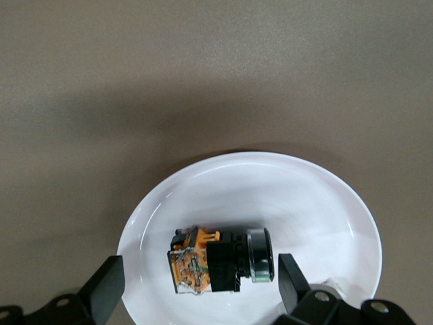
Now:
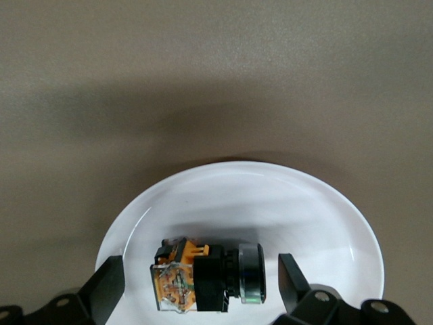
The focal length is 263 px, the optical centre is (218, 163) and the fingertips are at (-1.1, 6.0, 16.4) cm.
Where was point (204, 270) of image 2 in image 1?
[216, 254]
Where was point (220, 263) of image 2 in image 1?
[231, 246]
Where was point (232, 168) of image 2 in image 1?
[238, 159]
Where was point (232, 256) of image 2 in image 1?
[241, 240]
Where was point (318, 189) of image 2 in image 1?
[318, 175]
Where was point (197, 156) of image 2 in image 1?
[204, 150]
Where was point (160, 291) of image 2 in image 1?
[177, 275]
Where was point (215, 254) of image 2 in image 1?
[226, 239]
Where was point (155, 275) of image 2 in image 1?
[172, 261]
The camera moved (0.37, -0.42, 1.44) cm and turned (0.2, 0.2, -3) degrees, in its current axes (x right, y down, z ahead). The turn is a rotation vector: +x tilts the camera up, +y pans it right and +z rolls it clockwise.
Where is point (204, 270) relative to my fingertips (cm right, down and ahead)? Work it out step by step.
Same point in image 1: (216, 254)
Lens distortion: small
With the camera's turn undone = (216, 254) rotated by (-0.2, -0.2, 3) degrees = (210, 255)
Disparity in y = 255 - 270 = -15 px
Pixels from centre = 255 - 163 = 92 px
Depth = (focal length * move down - pixels from centre * move ahead) / disparity = (263 * (-0.42) - 92 * 1.44) / (-15) = (-110.46 - 132.48) / (-15) = -242.94 / (-15) = 16.2 cm
Right of the camera = (x - centre x) * depth / focal length = (204 - 218) * 16.2 / 263 = -0.9 cm
Down from the camera = (y - centre y) * depth / focal length = (270 - 163) * 16.2 / 263 = 6.6 cm
From the fingertips = (right, down, depth) - fingertips = (-0.9, 6.6, 16.2) - (-1.1, 6.0, 16.4) = (0.2, 0.6, -0.2) cm
Between the fingers? yes
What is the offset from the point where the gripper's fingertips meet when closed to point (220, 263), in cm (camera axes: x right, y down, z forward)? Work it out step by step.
Same point in image 1: (231, 246)
Lens distortion: small
With the camera's turn undone = (231, 246) rotated by (-0.2, -0.2, 3) degrees = (226, 248)
Disparity in y = 248 - 263 = -15 px
Pixels from centre = 248 - 163 = 85 px
Depth = (focal length * move down - pixels from centre * move ahead) / disparity = (263 * (-0.42) - 85 * 1.44) / (-15) = (-110.46 - 122.4) / (-15) = -232.86 / (-15) = 15.5 cm
Right of the camera = (x - centre x) * depth / focal length = (220 - 218) * 15.5 / 263 = 0.1 cm
Down from the camera = (y - centre y) * depth / focal length = (263 - 163) * 15.5 / 263 = 5.9 cm
From the fingertips = (right, down, depth) - fingertips = (0.1, 5.9, 15.5) - (-1.1, 6.0, 16.4) = (1.2, -0.1, -0.9) cm
Between the fingers? yes
